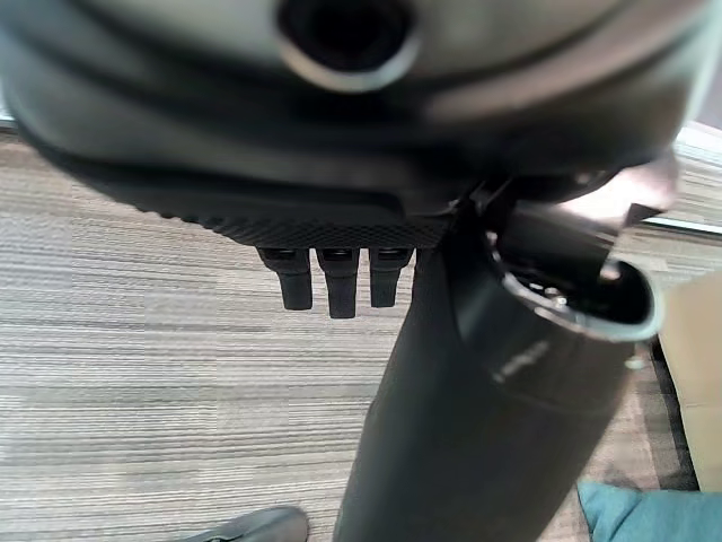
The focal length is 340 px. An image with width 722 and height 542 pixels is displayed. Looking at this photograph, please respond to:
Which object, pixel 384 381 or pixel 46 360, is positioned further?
pixel 46 360

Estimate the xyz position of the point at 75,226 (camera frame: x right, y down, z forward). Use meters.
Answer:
(-0.487, -0.093, 0.550)

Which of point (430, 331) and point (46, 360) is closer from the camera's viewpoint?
point (430, 331)

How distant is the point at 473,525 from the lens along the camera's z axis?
0.080 metres

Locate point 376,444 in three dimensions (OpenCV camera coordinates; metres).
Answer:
(0.000, 0.043, 0.092)

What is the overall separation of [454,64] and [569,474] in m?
0.079

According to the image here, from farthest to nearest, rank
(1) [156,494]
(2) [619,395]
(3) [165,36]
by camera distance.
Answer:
(1) [156,494] > (2) [619,395] > (3) [165,36]

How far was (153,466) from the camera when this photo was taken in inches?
19.53

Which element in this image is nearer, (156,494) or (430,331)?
(430,331)

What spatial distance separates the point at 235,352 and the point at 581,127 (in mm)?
588

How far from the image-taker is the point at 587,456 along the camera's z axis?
70 millimetres

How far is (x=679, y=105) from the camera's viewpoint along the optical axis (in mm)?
50

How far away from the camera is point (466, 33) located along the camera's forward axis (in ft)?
0.132

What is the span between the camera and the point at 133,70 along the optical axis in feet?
0.140

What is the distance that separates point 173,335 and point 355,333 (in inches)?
11.59

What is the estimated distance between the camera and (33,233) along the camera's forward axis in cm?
53.3

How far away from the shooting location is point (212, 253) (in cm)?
58.9

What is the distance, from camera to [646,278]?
0.062 meters

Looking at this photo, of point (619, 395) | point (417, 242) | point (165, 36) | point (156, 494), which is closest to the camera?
point (165, 36)

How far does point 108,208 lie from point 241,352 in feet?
1.072

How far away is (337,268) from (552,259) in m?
0.081

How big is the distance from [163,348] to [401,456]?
1.872 ft

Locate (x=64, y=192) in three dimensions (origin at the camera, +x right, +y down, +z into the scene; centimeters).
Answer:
(-51.2, -15.0, 55.8)
